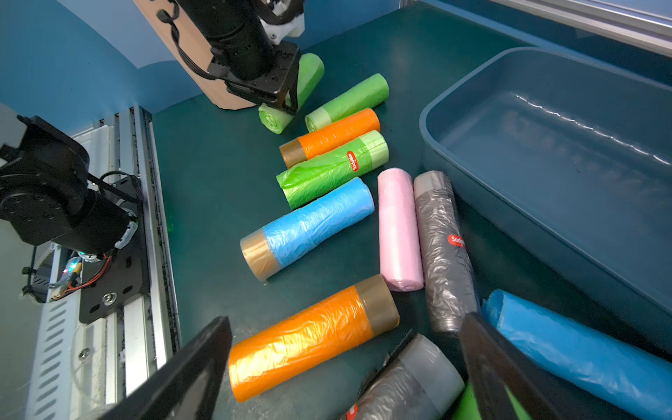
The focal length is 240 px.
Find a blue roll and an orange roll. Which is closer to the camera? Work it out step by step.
Blue roll: pixel (589, 362), depth: about 17.4 cm
Orange roll: pixel (330, 137), depth: about 33.7 cm
Compare the depths: 17.4 < 33.7
Closer: blue roll
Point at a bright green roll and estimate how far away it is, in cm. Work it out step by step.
Location: (313, 177)
Opposite edges: (284, 192), (385, 142)
Apparent size = sqrt((385 - 284)^2 + (192 - 142)^2) = 113 px
True size: about 14.6 cm
Distance from the camera = focal length * true size / apparent size = 240 * 14.6 / 113 = 31.0 cm
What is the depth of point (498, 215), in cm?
24.7
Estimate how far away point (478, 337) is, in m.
0.08
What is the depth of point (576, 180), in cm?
29.8
